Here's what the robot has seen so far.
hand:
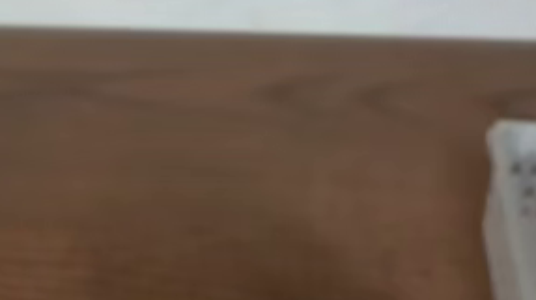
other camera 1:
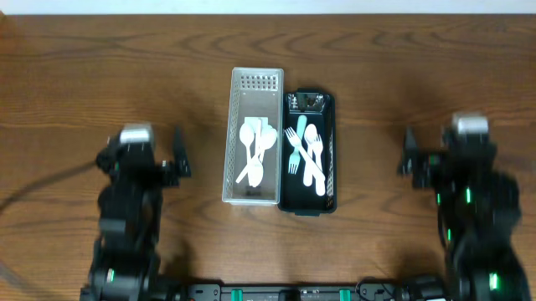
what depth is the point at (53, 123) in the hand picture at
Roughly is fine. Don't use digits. fifty-three centimetres
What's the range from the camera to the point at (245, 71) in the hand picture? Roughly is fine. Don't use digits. fifty-eight centimetres
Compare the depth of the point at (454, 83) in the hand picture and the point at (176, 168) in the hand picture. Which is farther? the point at (454, 83) in the hand picture
